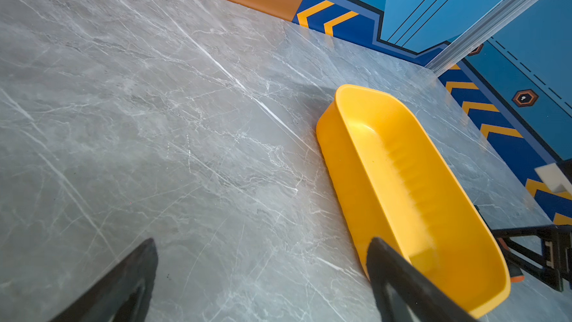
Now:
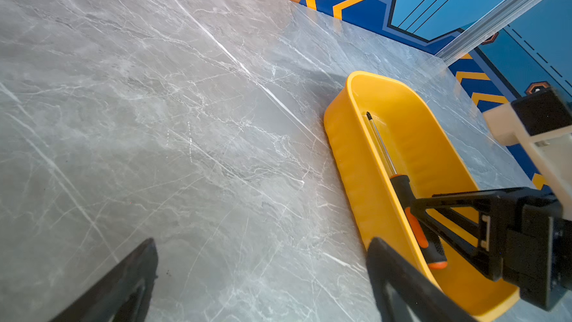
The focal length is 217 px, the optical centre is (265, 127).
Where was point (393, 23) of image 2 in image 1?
[382, 37]
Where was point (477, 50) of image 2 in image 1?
[464, 61]
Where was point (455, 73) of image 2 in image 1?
[445, 84]
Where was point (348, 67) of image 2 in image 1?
[339, 80]
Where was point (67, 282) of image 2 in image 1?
[75, 285]
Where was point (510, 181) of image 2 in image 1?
[502, 187]
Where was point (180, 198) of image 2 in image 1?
[179, 206]
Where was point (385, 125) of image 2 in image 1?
[375, 134]
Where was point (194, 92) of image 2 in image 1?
[193, 108]
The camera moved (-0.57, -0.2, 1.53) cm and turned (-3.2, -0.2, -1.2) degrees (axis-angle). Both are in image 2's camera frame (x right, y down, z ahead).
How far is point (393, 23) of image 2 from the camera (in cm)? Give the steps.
Match in image 1: (382, 37)
Lens distortion: small, but non-square pixels can throw off triangulation
Depth by eye ~ 59.4 cm
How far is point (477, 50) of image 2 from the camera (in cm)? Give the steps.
Match in image 1: (464, 61)
Lens distortion: small
With the camera's turn undone = (464, 61) rotated by (3.2, 0.2, 1.2) degrees = (471, 52)
Parallax in x = 471 - 477 = -6 px, too small to triangulate
Depth by eye ~ 69.7 cm
